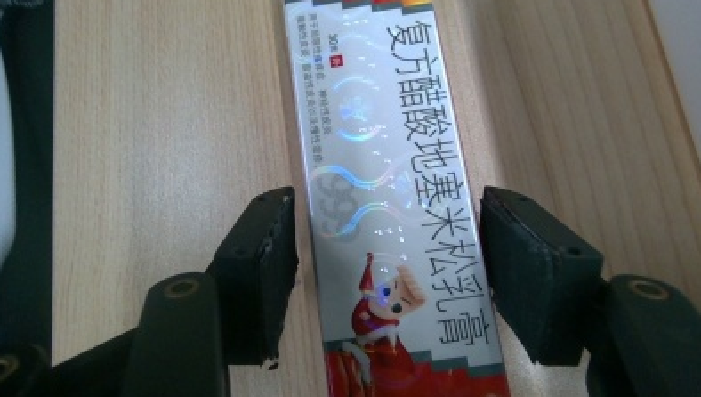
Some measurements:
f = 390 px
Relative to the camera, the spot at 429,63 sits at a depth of 9.8 cm.
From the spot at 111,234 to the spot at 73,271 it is 1.6 cm.
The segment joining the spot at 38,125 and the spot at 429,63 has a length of 21.5 cm.
